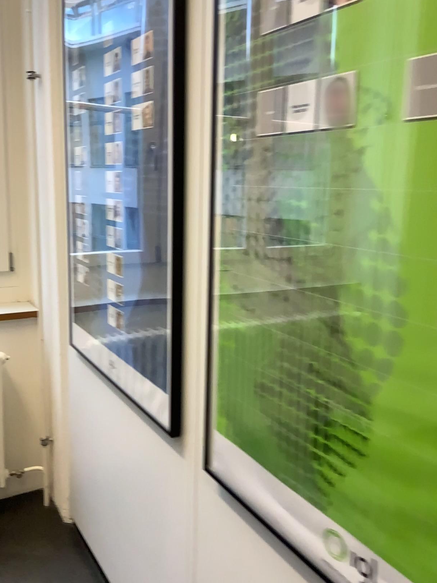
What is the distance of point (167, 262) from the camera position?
1408 millimetres

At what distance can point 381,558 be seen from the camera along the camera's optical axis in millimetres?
843

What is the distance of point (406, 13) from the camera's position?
72cm

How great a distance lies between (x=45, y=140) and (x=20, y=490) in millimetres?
1624

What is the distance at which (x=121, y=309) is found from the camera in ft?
5.53

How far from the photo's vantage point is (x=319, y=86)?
2.83ft

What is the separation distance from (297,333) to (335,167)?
0.28 m

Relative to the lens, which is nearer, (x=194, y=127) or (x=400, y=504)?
(x=400, y=504)

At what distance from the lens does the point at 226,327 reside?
3.81 ft

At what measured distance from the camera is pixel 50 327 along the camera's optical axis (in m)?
2.36

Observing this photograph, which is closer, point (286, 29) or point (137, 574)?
point (286, 29)

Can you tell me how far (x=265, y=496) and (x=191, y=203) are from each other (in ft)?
2.08

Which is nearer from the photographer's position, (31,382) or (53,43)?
(53,43)

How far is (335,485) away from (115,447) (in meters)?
1.15

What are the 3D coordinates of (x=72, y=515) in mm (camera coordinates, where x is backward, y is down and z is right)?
(-2510, 957, -626)

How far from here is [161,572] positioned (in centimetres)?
166

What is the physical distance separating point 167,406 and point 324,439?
2.15 feet

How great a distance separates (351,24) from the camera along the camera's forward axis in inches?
31.5

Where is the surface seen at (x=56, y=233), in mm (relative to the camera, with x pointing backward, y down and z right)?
(-2137, -217, -604)

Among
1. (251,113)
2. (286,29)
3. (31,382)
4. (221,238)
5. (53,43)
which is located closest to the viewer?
(286,29)

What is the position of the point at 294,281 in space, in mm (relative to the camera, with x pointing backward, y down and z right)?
(-962, -16, 127)

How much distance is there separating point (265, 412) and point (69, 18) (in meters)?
1.51

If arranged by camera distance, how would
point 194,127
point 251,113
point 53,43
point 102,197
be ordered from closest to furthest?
point 251,113 < point 194,127 < point 102,197 < point 53,43
